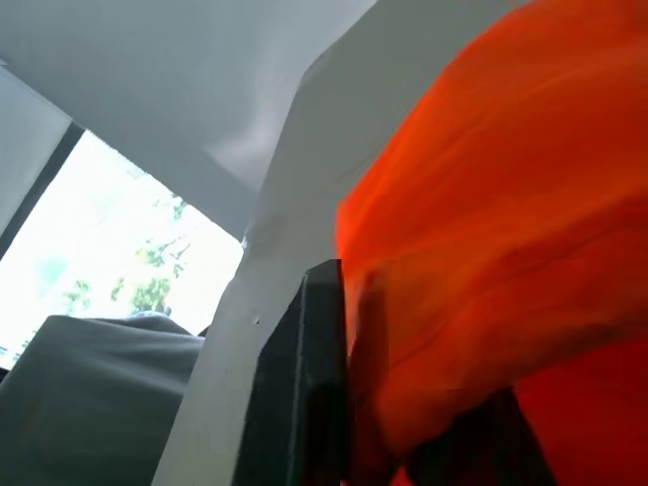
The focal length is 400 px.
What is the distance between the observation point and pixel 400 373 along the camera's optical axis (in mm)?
64

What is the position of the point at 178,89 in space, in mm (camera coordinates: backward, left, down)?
(-859, 313, -337)

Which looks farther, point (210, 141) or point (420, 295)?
point (210, 141)

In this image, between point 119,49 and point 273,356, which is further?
point 119,49

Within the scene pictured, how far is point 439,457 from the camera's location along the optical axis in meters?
0.058

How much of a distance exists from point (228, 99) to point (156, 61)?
0.540 feet

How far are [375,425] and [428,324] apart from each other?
18mm

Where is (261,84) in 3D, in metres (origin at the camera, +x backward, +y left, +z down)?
(-0.821, 0.126, -0.332)

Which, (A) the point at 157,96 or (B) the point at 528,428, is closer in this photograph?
(B) the point at 528,428

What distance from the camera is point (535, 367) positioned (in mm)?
58

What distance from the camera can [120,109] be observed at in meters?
0.911

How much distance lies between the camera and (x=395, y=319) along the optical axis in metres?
0.070

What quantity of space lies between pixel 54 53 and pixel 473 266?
1.070m

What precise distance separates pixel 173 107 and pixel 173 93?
0.111ft

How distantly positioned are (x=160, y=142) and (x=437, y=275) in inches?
39.58

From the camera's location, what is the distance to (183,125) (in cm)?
91.4

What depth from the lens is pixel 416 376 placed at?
0.201 feet

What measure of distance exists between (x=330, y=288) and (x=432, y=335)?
0.021 m

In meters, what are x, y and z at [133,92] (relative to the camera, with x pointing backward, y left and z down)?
(-0.878, 0.422, -0.339)

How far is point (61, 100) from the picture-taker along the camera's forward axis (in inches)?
36.51

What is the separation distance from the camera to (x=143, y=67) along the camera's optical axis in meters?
0.838
